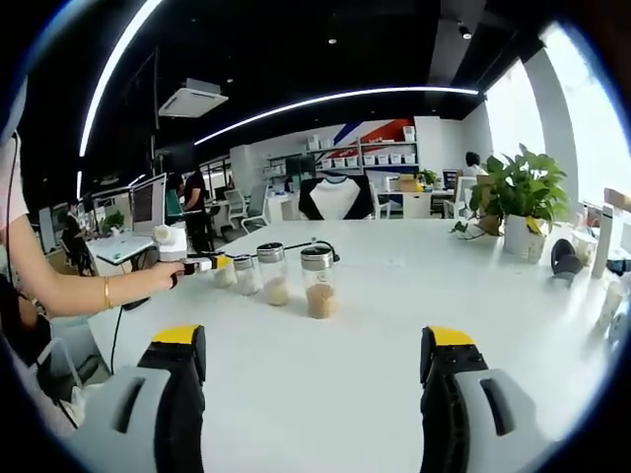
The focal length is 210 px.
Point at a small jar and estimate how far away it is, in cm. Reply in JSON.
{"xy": [272, 263], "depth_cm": 38.3}
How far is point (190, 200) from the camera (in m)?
1.942
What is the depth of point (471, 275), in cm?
39.5
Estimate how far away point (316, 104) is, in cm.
410.9
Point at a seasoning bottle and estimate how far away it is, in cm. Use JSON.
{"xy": [244, 263], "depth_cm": 43.4}
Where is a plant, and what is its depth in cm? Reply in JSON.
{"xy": [428, 176], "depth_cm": 265.3}
